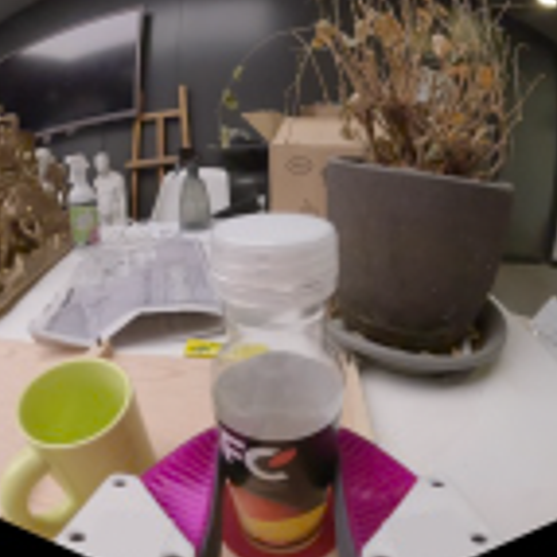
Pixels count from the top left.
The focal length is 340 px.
> So how far is the large grey pot @ (422, 247) from the can @ (278, 453), in meters? No need to be exact. Just the number.
0.25
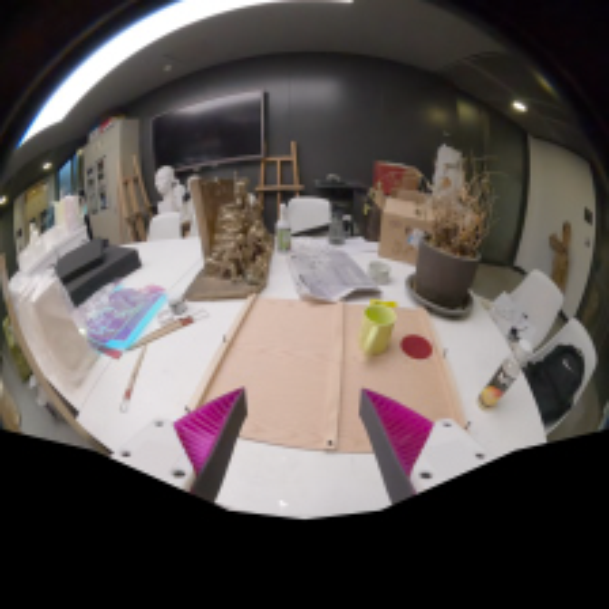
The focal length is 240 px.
> So how far is the shiny bluish-pink packet @ (120, 316) from the spot at pixel (115, 227), in meters? No need to be exact. Just the number.
2.29
